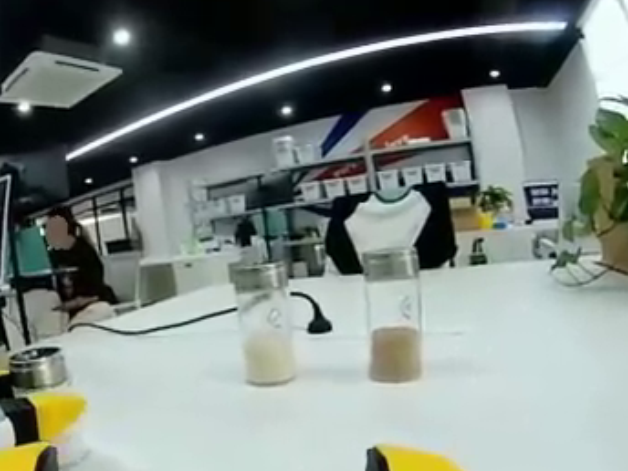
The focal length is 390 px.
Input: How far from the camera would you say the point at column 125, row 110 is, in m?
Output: 4.391m
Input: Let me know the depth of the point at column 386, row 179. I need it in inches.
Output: 199.3in
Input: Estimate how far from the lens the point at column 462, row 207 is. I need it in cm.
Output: 283.5cm
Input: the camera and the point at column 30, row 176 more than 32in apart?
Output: Yes
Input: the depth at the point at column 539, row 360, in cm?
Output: 34.3cm
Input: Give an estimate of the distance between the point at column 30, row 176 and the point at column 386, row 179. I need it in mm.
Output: 4220mm
